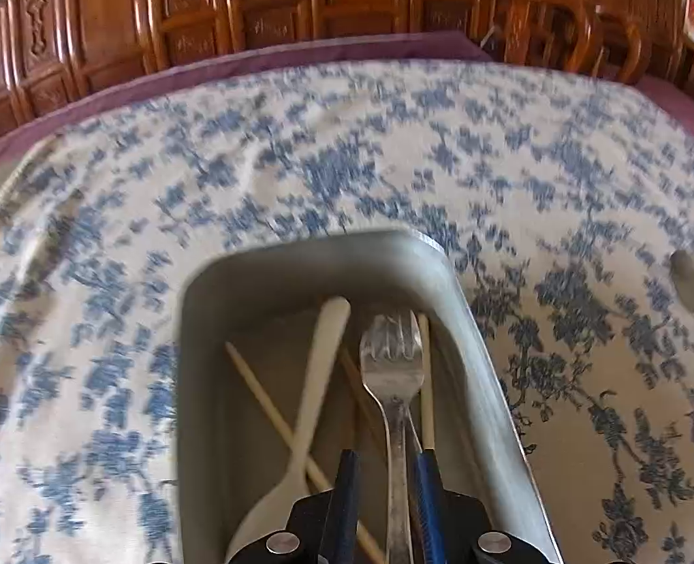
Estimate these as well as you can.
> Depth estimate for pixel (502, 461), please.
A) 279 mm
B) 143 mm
B) 143 mm
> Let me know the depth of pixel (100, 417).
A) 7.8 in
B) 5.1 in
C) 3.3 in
A) 7.8 in
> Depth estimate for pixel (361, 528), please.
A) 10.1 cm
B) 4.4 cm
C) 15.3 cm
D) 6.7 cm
C) 15.3 cm
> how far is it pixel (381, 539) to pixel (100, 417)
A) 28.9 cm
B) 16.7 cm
B) 16.7 cm
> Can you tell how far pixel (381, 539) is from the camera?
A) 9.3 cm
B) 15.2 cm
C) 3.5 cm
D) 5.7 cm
B) 15.2 cm
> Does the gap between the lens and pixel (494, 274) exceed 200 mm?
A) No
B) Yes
B) Yes
